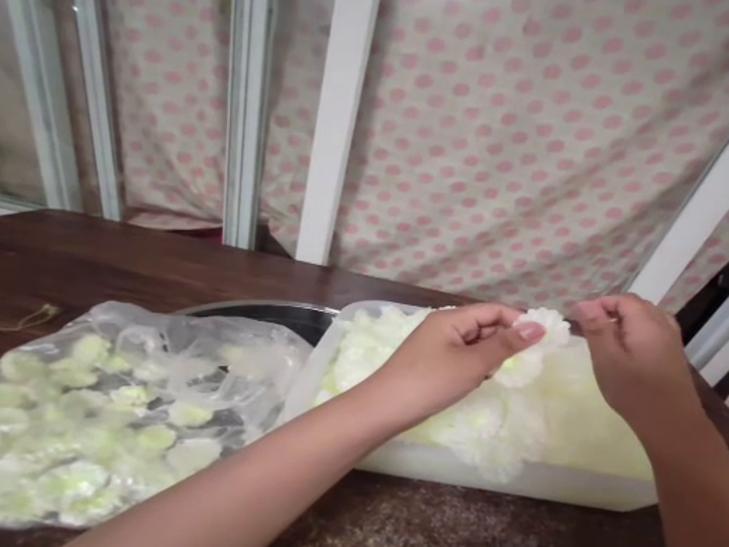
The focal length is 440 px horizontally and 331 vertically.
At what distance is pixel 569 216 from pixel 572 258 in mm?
101

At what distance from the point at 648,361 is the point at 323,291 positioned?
0.650 metres

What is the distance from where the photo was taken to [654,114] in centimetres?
63.9

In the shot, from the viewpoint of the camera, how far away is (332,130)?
71.6 cm

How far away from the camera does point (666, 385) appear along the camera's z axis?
227mm

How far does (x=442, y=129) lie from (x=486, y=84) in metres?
0.105

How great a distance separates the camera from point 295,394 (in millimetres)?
372

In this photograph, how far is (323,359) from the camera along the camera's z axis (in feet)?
1.345

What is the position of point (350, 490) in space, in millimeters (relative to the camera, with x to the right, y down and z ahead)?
(-10, 231, 341)

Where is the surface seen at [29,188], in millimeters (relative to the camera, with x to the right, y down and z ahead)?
(-697, -233, 1064)

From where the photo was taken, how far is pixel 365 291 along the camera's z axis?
2.644 feet

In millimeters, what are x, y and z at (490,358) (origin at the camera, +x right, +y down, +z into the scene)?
(69, 62, 227)

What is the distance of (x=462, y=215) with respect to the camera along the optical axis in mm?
795

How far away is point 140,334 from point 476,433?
0.301 meters

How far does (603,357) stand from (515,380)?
63mm

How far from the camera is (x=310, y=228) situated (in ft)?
2.664

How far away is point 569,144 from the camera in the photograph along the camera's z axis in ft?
2.243
